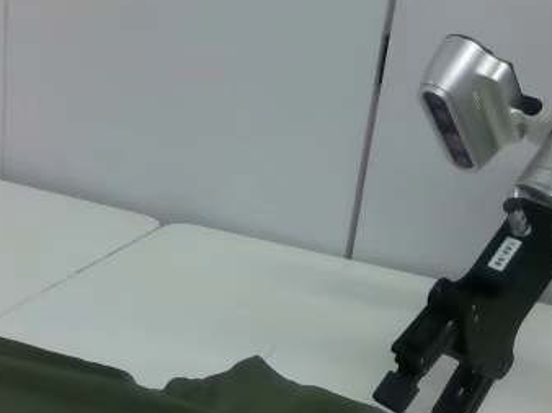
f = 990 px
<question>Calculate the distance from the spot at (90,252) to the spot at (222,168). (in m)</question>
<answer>0.165 m</answer>
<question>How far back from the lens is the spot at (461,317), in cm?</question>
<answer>57.8 cm</answer>
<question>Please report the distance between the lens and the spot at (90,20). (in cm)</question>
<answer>96.2 cm</answer>
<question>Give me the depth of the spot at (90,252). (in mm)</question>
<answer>862 mm</answer>
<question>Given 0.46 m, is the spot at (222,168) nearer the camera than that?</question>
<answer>No</answer>
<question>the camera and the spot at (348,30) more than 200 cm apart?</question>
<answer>No</answer>
